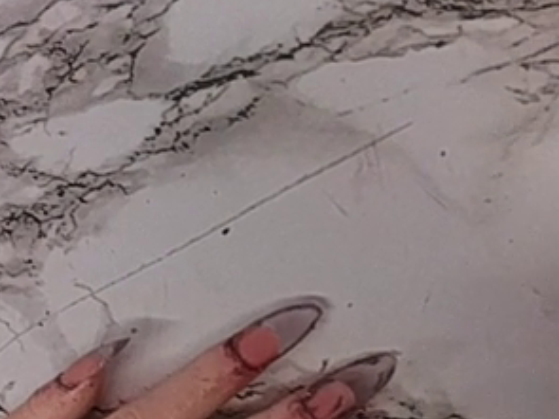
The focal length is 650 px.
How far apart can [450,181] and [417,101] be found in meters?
0.03

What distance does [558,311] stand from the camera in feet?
0.48

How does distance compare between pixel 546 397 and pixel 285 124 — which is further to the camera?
pixel 285 124

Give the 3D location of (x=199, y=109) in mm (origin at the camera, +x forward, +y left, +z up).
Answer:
(207, 26, 32)

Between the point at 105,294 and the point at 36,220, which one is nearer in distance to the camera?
the point at 105,294

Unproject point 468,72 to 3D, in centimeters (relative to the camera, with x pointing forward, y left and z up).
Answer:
(17.1, -5.1, 3.7)

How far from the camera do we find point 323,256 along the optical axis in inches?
6.93

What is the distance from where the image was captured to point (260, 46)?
20.3 centimetres

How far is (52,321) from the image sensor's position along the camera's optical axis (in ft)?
0.70

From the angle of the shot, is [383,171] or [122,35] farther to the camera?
[122,35]

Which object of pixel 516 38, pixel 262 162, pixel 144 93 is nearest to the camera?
pixel 516 38

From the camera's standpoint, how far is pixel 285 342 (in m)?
0.17

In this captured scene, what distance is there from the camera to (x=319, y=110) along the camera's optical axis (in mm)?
188

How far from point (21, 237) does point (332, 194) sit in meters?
0.12

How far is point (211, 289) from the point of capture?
0.19m

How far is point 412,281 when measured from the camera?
0.16 meters

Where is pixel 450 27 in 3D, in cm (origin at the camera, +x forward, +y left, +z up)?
(17.6, -4.8, 5.2)

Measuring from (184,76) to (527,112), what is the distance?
111 millimetres

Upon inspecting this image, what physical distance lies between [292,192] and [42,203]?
10.0 cm

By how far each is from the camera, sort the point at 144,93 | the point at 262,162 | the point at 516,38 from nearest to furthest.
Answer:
1. the point at 516,38
2. the point at 262,162
3. the point at 144,93

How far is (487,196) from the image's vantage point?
160 millimetres

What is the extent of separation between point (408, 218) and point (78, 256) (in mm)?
112
